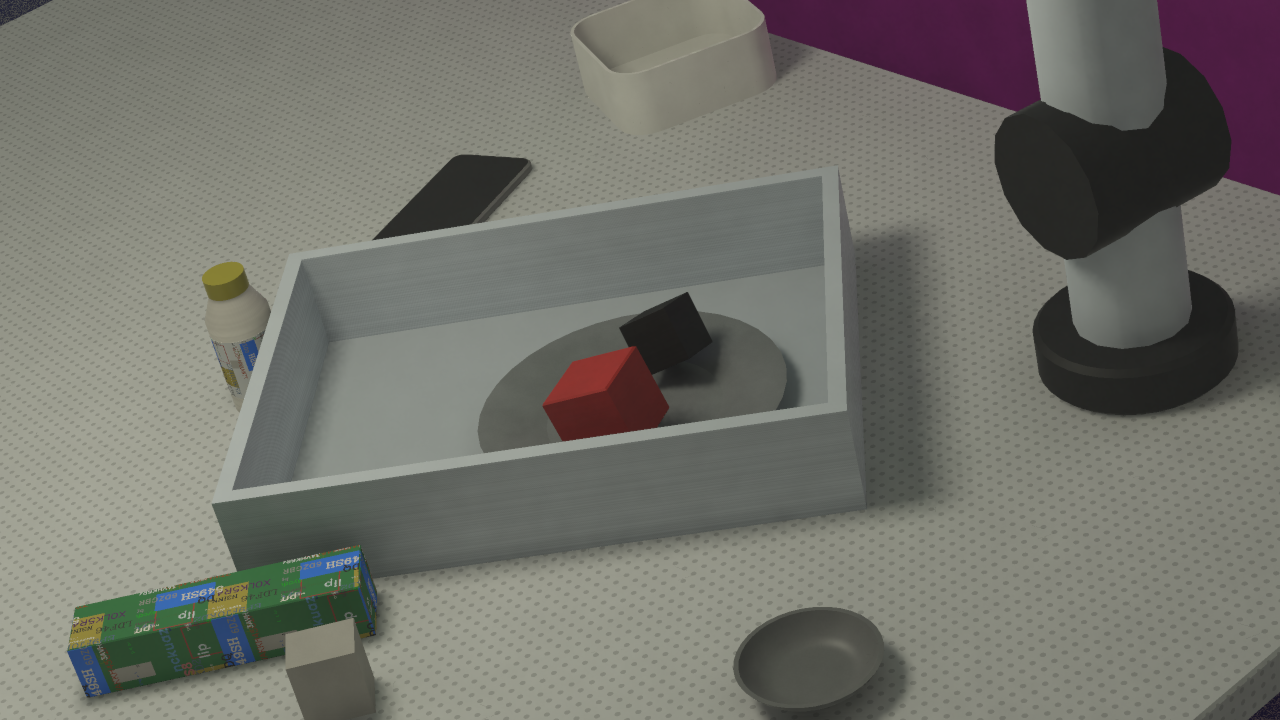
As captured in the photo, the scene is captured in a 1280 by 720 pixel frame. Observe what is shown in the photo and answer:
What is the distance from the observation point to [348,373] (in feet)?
5.956

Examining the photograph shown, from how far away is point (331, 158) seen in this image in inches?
83.15

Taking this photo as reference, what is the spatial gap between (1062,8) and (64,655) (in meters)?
0.737

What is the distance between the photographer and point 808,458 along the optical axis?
154.0 centimetres

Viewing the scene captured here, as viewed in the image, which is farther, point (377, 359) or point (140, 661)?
point (377, 359)

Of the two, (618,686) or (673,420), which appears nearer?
(618,686)

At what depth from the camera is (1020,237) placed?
70.18 inches

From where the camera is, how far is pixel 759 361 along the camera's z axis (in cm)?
169.4

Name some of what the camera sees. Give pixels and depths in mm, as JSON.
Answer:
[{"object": "block", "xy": [330, 672], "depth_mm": 1477}, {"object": "cube", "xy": [667, 333], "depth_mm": 1682}]

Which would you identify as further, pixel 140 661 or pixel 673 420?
pixel 673 420

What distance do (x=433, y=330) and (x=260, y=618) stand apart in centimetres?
35.5

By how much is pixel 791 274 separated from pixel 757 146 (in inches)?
8.02

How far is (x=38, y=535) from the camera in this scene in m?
1.731

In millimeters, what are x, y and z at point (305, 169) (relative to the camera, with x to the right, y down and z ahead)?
(-277, -158, 2105)

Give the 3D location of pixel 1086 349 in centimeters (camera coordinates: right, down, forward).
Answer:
(28.0, -0.7, 159.0)

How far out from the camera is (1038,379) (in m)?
1.635

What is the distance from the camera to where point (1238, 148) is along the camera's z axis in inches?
80.43
